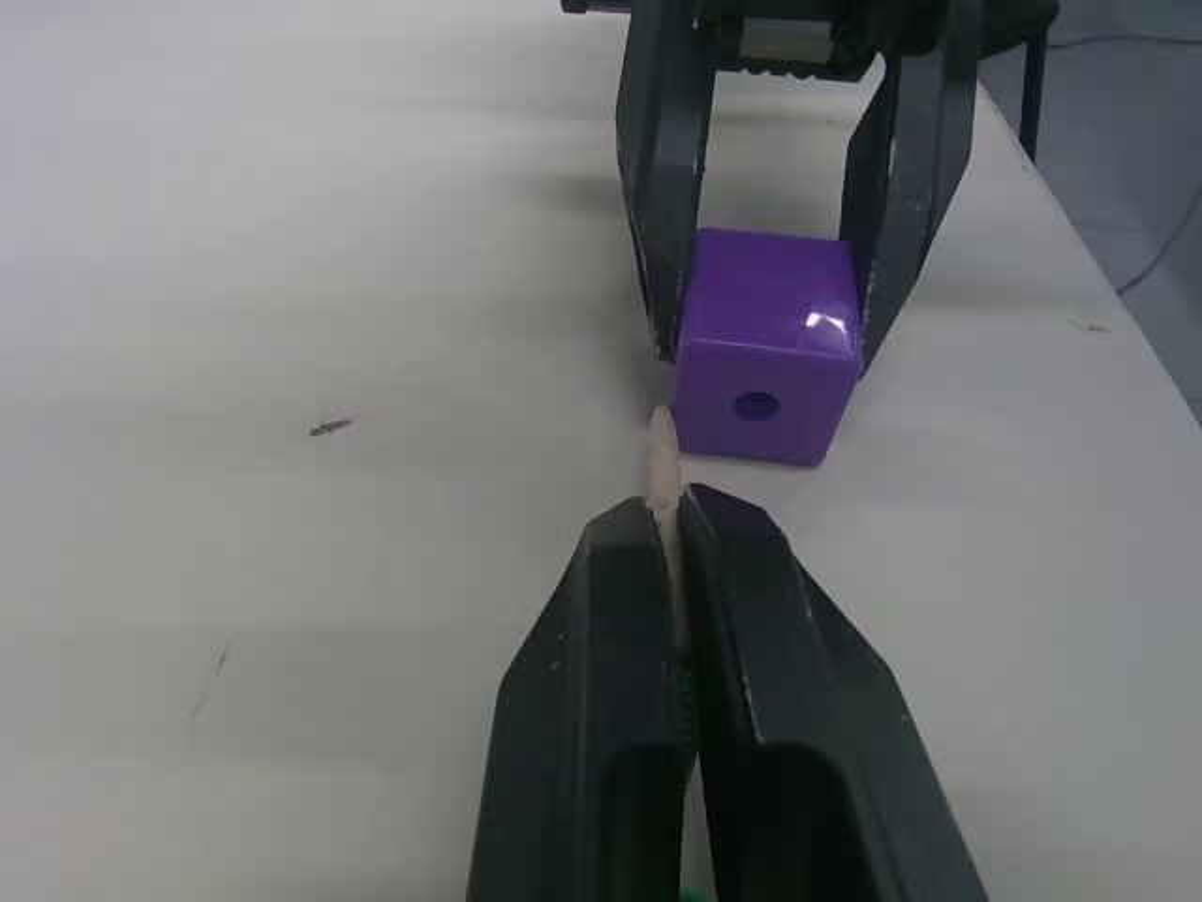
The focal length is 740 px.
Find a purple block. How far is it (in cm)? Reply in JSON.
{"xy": [765, 342], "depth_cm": 11.4}
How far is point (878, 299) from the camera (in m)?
0.120
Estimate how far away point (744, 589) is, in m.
0.070
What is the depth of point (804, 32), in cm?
13.1
